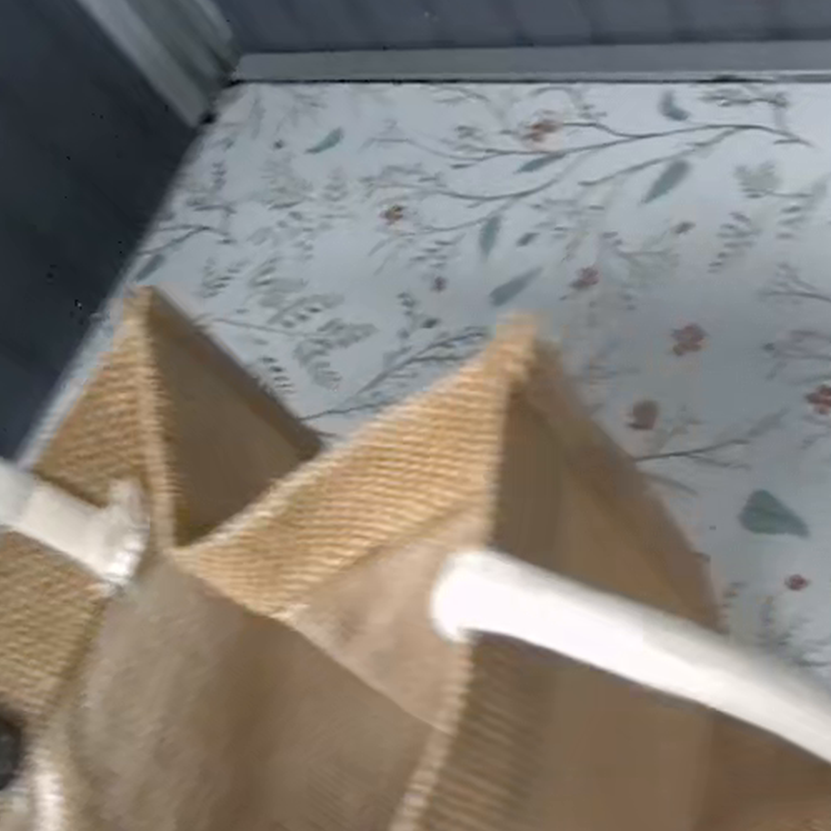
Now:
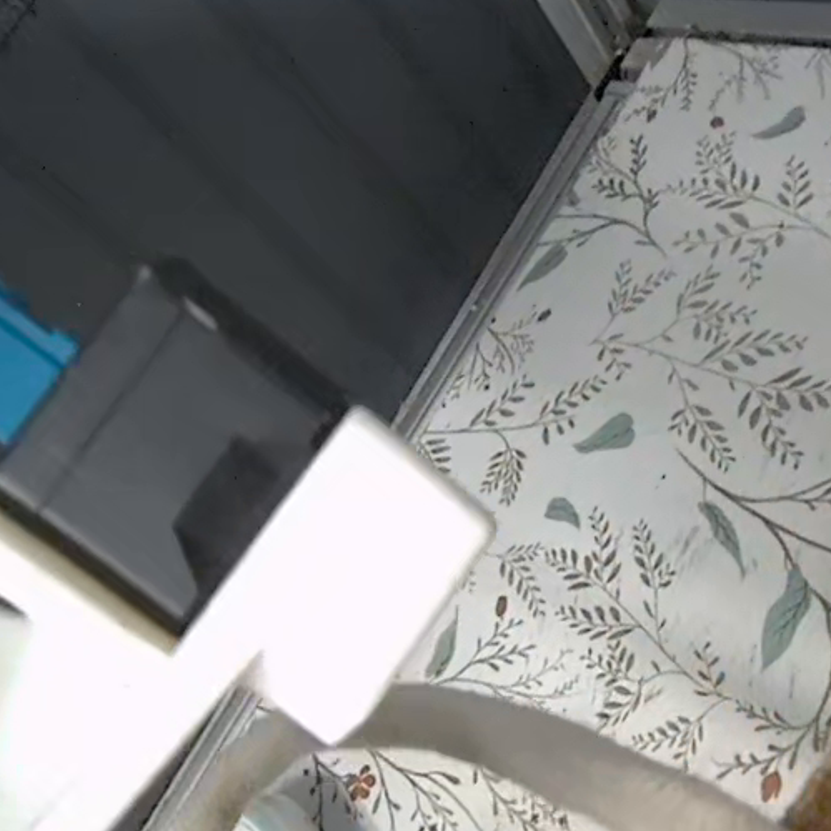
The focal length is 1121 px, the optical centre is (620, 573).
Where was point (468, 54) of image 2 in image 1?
[69, 104]
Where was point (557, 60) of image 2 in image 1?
[156, 109]
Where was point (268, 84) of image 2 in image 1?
out of view
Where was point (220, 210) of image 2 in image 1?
out of view
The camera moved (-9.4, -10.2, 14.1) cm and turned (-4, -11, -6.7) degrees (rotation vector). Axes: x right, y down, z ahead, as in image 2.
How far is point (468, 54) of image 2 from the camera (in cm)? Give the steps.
Same point in image 1: (69, 104)
Lens distortion: small, but non-square pixels can throw off triangulation
Depth by eye ≈ 62.6 cm
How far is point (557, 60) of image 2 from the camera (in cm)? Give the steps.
Same point in image 1: (156, 109)
Lens distortion: small, but non-square pixels can throw off triangulation
Depth by eye ≈ 66.9 cm
